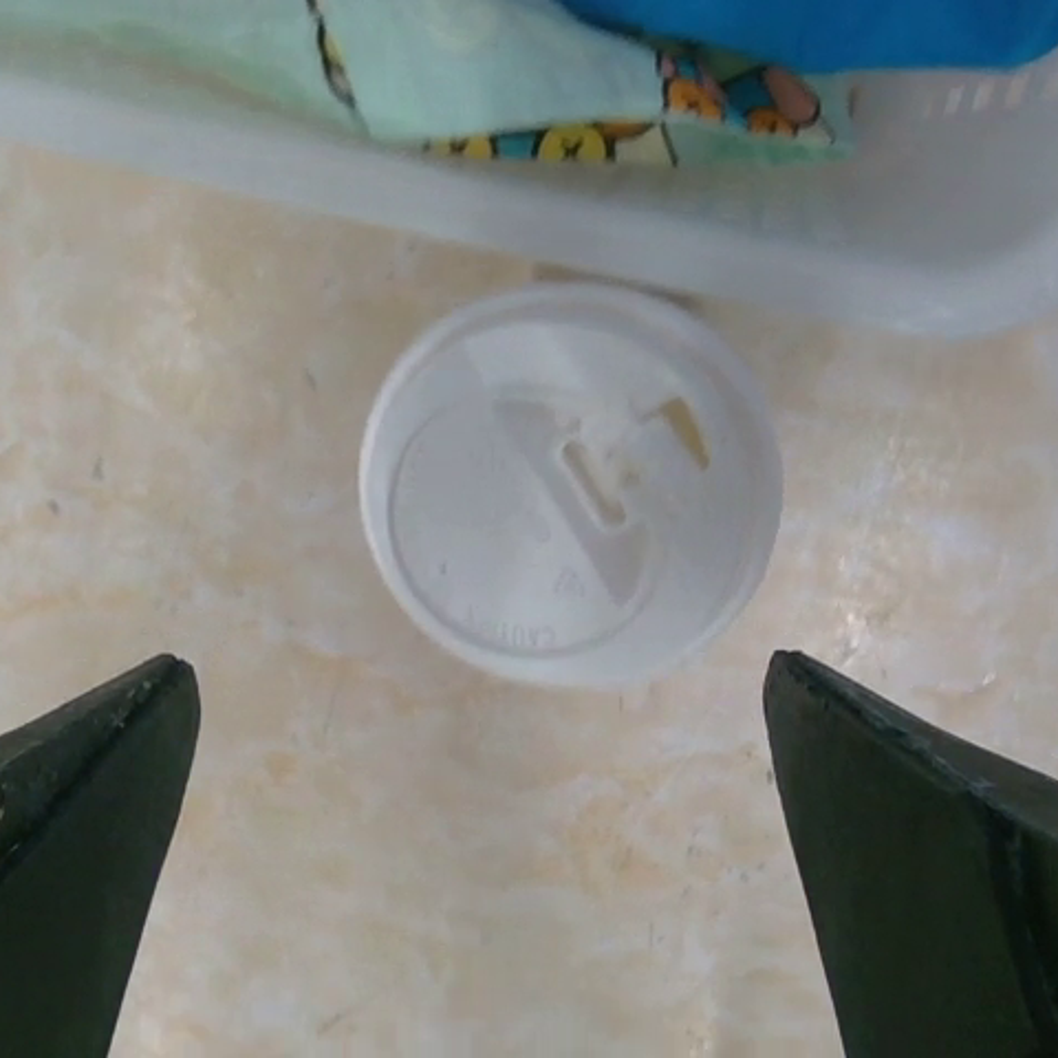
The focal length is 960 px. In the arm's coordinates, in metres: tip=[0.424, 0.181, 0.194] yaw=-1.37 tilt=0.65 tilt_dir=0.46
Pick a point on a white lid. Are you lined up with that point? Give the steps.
White lid: at (571, 468)
Going straight down, the gripper lands at: (535, 572)
Offset right in the picture ≈ 0.008 m
Offset up in the picture ≈ 0.022 m
Picture right, in the arm's axes = (cos(yaw), sin(yaw)) = (cos(-1.37), sin(-1.37)) = (0.199, -0.980)
Picture up, in the arm's axes = (-sin(yaw), cos(yaw)) = (0.980, 0.199)
Move = offset right * picture right + offset up * picture up = 0.008 * (0.199, -0.980) + 0.022 * (0.980, 0.199) = (0.023, -0.003) m
Goal = tip + move = (0.424, 0.181) + (0.023, -0.003) = (0.447, 0.178) m
Distance to move = sqrt(0.023^2 + (-0.003)^2) = 0.023 m
Lined up (within 0.02 m)? 0.023 >= 0.02, so no
